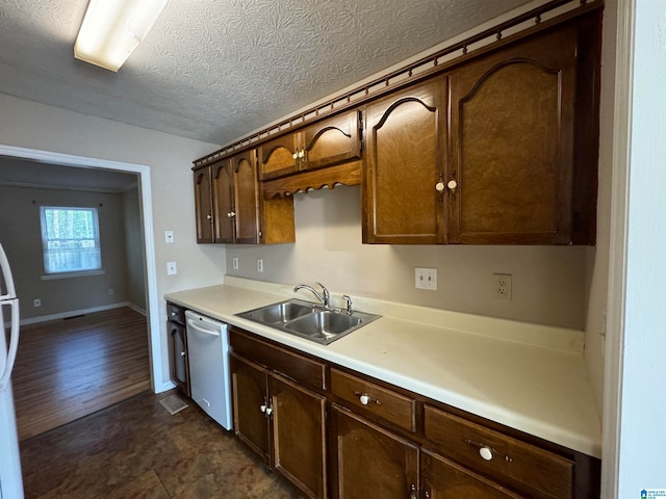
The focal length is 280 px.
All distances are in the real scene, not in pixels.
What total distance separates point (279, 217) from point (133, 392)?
2.10 m

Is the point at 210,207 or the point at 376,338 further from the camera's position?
the point at 210,207

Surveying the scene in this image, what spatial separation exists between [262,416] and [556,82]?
200 centimetres

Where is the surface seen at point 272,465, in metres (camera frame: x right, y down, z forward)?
(-0.34, 1.20, 1.53)

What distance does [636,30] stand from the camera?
1.57 ft

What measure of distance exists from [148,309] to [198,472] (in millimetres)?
1404

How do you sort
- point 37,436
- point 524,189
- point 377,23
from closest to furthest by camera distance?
point 524,189 < point 377,23 < point 37,436

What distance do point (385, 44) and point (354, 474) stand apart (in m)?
2.01

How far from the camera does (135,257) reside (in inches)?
210

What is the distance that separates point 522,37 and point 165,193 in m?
2.69

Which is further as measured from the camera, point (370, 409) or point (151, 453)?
point (151, 453)

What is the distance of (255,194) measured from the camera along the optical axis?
1.98m

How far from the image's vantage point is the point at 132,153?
7.60 ft

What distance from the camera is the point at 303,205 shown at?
6.97 ft

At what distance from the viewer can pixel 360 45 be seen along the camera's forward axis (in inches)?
54.4

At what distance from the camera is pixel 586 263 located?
1.06 meters

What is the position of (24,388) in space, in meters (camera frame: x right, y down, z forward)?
(-2.89, 1.30, 2.58)

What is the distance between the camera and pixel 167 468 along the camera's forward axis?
65.8 inches

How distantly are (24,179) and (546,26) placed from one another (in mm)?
6204

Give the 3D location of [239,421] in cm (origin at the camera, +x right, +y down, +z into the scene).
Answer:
(-60, 111, 177)

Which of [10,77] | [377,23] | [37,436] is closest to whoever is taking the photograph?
[377,23]

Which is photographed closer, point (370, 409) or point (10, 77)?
point (370, 409)

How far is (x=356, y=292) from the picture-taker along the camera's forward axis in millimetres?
1830
